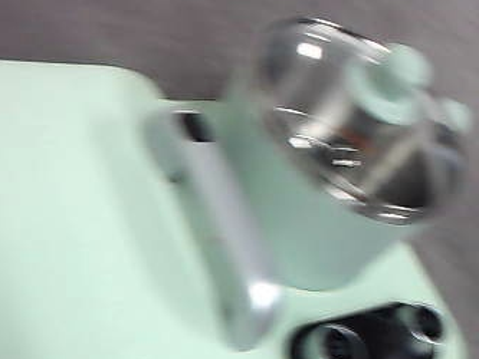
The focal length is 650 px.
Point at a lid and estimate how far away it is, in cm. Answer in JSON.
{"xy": [344, 101], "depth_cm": 38.8}
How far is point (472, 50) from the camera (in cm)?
90.6
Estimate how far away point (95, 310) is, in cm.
30.9
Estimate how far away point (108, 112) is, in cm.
38.6
